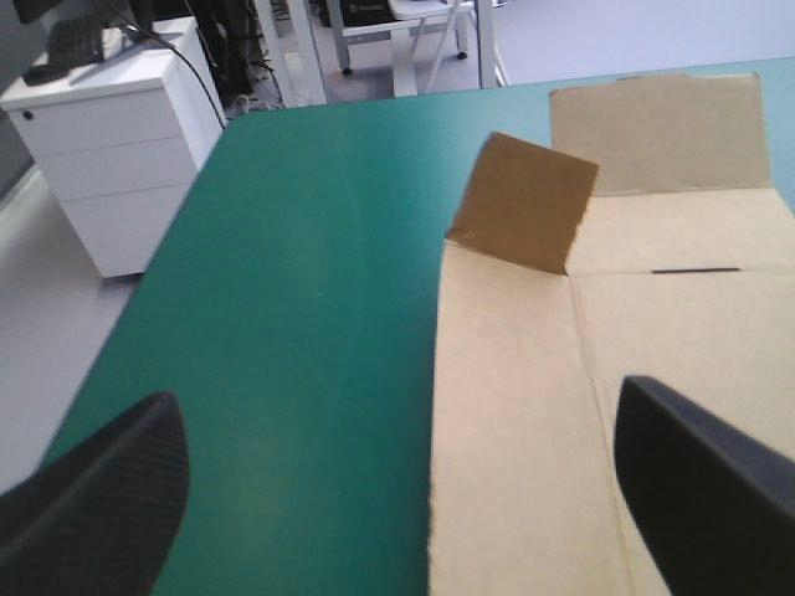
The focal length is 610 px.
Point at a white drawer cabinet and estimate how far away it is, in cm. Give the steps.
Position in the image: (111, 150)
Edge pixels: (50, 189), (221, 106)
Span in the image = sqrt((221 - 50)**2 + (189 - 106)**2) = 190 px
True span ~ 53.9 cm
Depth = focal length * true span / span in the image = 610 * 53.9 / 190 = 173.0 cm
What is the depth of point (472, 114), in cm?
69.2
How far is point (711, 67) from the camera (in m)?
0.706
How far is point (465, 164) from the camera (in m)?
0.614
